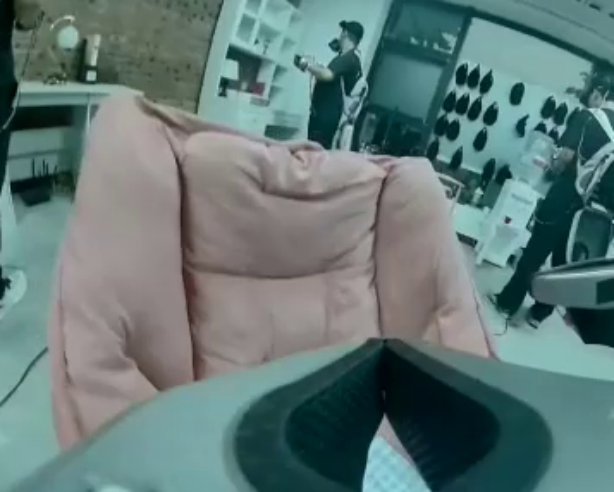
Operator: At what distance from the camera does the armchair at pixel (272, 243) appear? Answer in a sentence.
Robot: The depth is 16.9 in.
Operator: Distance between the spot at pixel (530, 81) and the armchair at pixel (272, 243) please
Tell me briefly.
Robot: ~129.6 in
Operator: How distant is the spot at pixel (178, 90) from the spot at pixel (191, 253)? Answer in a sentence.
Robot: It's about 99.8 in.
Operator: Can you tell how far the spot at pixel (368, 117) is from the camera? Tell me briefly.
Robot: Estimated at 114.4 in.
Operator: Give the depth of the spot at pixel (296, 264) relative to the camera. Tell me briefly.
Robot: Depth: 18.3 in.
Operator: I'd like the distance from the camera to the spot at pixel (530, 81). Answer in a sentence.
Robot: It's about 70.2 in away.
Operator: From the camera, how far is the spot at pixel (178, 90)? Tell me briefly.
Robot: 85.8 in or so.
